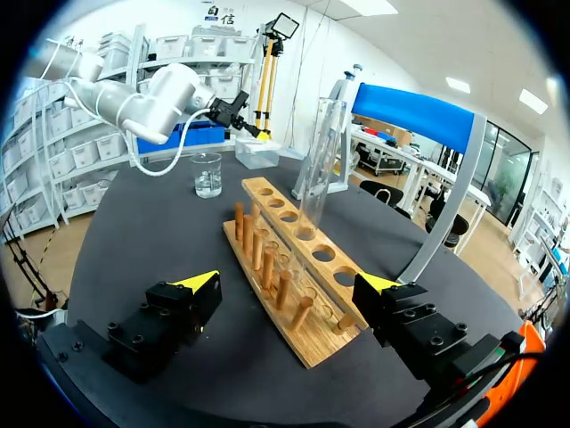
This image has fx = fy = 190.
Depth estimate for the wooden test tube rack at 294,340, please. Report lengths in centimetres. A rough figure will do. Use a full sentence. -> By my estimate, the wooden test tube rack at 294,340 is 15 cm from the camera.
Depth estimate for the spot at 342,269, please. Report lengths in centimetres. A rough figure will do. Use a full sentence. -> By my estimate, the spot at 342,269 is 15 cm from the camera.
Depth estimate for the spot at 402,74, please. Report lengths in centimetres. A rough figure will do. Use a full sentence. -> By my estimate, the spot at 402,74 is 313 cm from the camera.
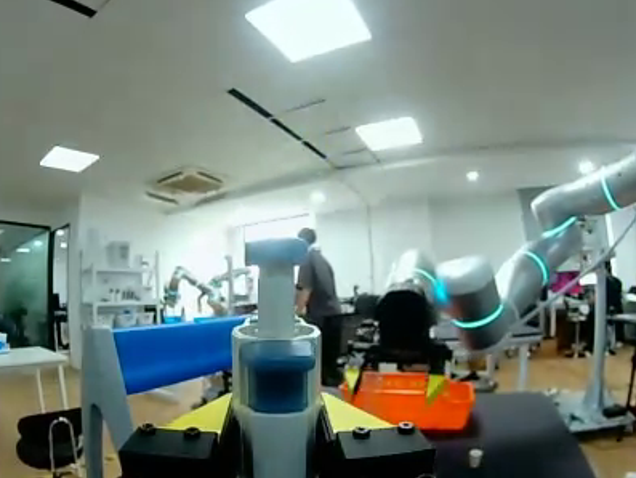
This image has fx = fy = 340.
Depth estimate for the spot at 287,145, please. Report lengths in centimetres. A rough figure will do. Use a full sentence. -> By my estimate, the spot at 287,145 is 359 cm from the camera.
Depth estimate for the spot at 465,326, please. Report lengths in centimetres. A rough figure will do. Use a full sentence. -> By my estimate, the spot at 465,326 is 54 cm from the camera.
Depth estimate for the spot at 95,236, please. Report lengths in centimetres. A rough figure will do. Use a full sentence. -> By my estimate, the spot at 95,236 is 420 cm from the camera.
